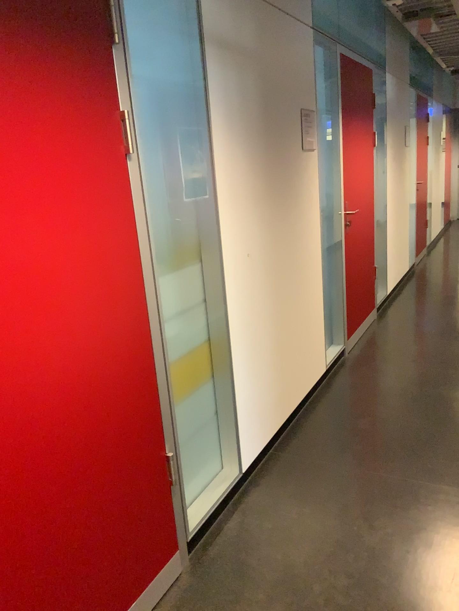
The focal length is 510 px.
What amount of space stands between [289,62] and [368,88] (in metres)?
1.68

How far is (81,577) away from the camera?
1.43m

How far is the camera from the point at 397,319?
451cm

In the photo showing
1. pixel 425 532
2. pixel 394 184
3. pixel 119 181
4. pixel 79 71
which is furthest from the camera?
pixel 394 184

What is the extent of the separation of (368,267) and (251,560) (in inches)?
116

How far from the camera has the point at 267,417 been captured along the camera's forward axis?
2592 mm

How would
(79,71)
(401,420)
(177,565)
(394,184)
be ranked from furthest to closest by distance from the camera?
(394,184) → (401,420) → (177,565) → (79,71)

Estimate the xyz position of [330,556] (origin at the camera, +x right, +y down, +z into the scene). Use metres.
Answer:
(0.38, 0.96, 1.89)

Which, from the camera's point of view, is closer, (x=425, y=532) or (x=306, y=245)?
(x=425, y=532)

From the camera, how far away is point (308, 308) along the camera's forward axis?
303 centimetres

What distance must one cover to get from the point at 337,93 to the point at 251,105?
133 centimetres

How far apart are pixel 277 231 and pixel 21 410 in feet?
5.41

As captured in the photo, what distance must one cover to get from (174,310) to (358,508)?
44.8 inches

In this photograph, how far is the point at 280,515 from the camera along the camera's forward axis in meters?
2.13

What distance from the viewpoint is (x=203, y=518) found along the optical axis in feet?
6.84

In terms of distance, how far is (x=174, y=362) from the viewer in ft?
6.57

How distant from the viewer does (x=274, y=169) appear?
250 centimetres

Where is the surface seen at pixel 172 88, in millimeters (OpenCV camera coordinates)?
(-209, -783, 1888)

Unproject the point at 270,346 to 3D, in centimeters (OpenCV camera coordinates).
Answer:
(21, 24, 256)

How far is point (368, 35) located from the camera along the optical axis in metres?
3.72

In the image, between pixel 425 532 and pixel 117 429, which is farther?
pixel 425 532

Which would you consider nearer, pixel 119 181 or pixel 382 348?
pixel 119 181

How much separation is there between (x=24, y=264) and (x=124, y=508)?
85 cm
